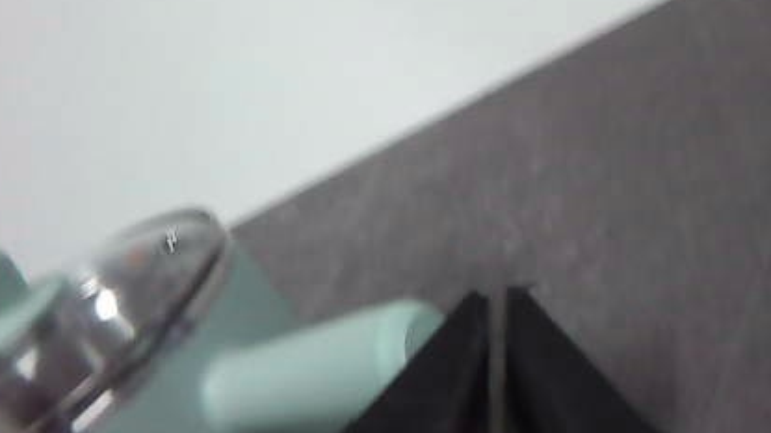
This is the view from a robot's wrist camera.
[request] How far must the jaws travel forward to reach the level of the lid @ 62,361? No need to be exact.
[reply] 5 inches.
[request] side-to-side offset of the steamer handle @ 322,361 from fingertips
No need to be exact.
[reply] Left 2 inches.
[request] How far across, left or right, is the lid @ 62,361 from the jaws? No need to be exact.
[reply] Left 6 inches.
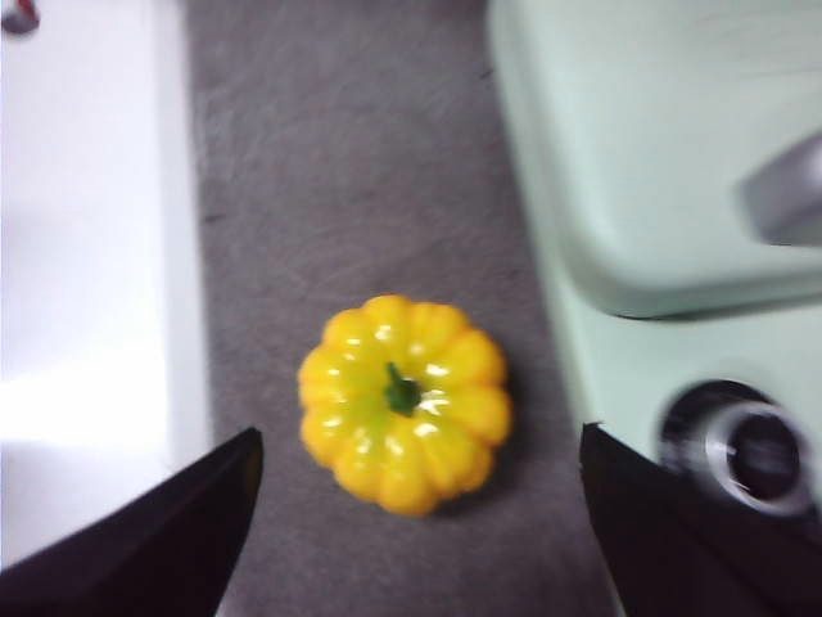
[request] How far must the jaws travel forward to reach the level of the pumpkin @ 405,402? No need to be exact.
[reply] 3 inches.
